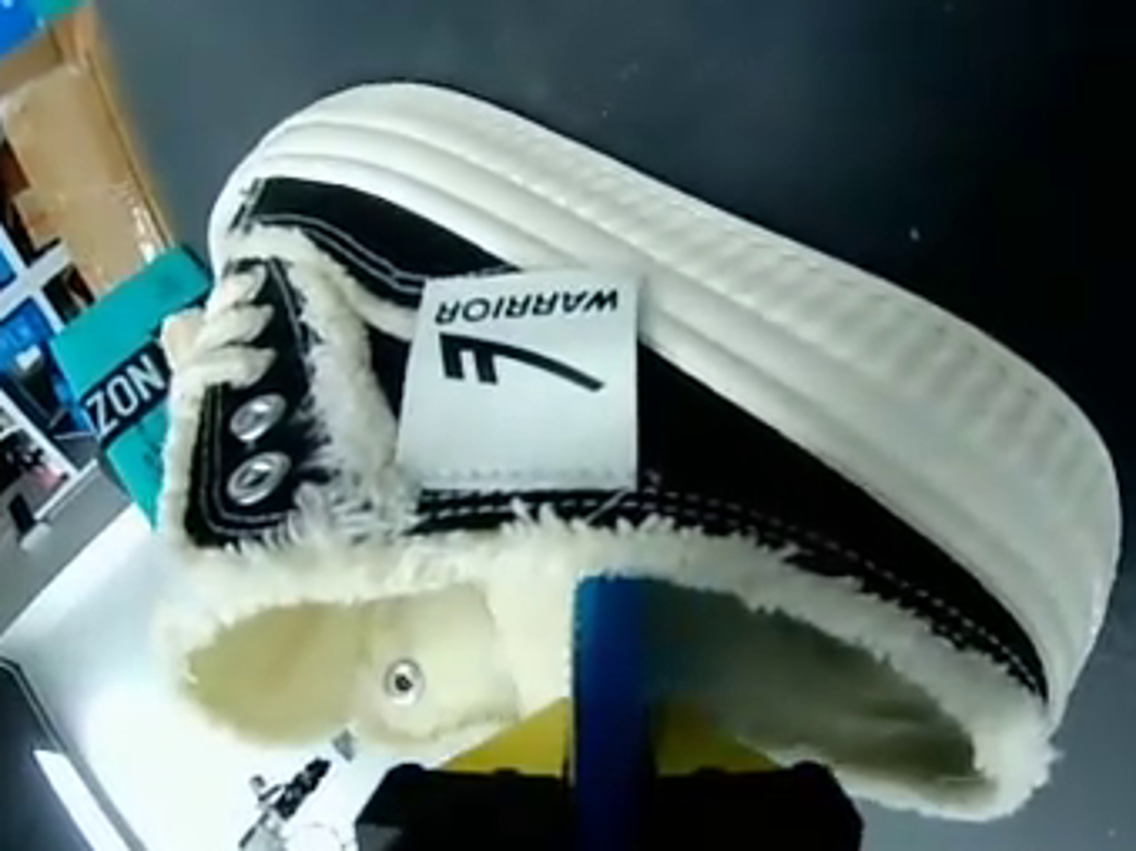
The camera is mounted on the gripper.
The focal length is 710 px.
The physical width of the white label at pixel (521, 376) comes out to 0.035 m.
The scene depth at the white label at pixel (521, 376) is 0.103 m.
Of the shoe at pixel (869, 510) and the shoebox at pixel (108, 356), the one with the larger depth is the shoebox.
